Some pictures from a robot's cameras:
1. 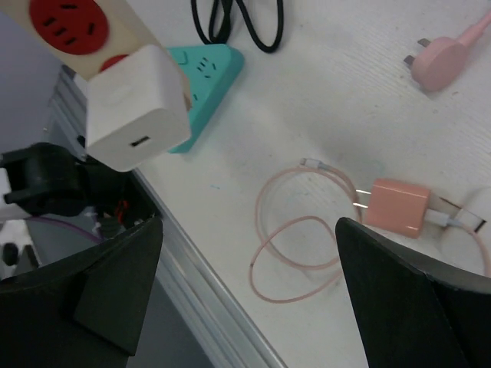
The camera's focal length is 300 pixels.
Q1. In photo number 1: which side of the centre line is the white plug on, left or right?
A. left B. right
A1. A

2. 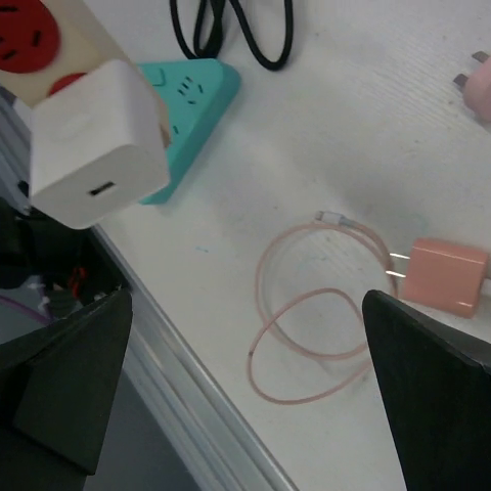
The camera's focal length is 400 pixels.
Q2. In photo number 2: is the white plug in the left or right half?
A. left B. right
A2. A

